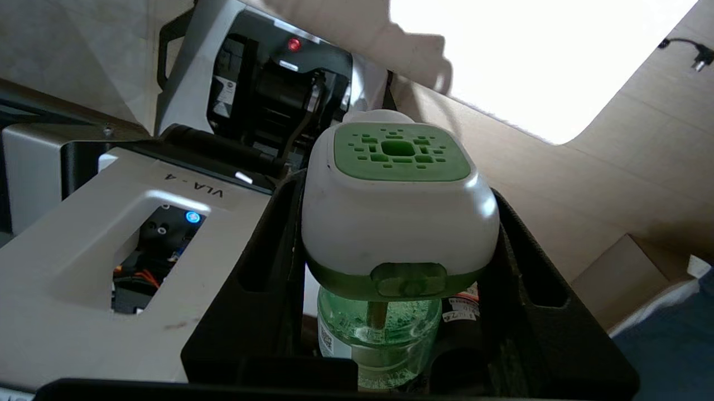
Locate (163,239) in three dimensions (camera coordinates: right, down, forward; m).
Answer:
(-0.217, 0.042, 0.401)

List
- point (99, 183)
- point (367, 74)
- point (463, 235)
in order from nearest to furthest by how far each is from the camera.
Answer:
point (463, 235)
point (99, 183)
point (367, 74)

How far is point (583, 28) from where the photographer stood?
0.988 feet

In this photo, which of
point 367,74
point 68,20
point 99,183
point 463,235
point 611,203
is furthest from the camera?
point 611,203

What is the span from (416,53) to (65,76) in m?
1.24

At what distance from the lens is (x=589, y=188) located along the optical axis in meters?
1.18

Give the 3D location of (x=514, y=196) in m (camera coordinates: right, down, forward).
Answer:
(0.535, -0.019, 1.224)

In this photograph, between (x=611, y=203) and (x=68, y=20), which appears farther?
(x=611, y=203)

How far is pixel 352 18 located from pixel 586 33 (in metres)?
0.20

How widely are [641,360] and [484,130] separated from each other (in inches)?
32.22

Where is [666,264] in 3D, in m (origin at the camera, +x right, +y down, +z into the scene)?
(1.002, 0.202, 1.151)

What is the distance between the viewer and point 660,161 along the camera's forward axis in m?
1.10

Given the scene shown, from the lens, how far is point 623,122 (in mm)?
1045

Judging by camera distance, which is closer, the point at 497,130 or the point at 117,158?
the point at 117,158

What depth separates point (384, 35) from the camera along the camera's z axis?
0.32 meters

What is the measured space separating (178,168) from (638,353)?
4.324 feet

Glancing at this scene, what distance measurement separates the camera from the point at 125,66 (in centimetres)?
104.8

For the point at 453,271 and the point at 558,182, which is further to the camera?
the point at 558,182

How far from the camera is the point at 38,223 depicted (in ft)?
0.86

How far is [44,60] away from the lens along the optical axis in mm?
1061

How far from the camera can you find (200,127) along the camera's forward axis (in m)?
0.87

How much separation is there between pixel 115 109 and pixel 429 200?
1.34 meters

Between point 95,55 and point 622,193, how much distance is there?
1.69m
